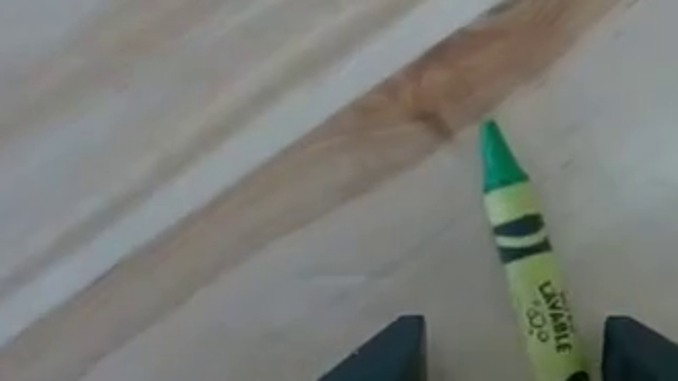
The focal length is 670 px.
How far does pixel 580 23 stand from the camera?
121 mm

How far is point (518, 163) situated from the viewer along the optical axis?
0.119m

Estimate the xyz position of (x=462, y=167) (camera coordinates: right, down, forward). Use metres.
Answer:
(0.023, -0.004, 0.120)

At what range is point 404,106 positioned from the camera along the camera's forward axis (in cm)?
12.4

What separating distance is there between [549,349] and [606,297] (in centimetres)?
1.8

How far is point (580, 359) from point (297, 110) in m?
0.067

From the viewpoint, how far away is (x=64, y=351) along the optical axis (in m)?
0.127

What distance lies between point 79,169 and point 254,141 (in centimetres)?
3.2

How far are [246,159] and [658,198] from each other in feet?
0.248

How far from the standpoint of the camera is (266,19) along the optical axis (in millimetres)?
130

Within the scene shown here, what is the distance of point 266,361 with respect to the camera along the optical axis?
0.121m

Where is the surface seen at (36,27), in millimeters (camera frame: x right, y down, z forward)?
(-54, -30, 136)

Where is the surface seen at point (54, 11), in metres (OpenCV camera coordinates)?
(-0.051, -0.033, 0.136)

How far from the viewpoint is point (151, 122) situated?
13.0 cm

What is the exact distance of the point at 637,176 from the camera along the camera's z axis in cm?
11.5

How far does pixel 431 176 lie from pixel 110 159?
0.058 metres

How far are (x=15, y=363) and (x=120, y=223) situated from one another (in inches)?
1.20

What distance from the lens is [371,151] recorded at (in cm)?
12.3
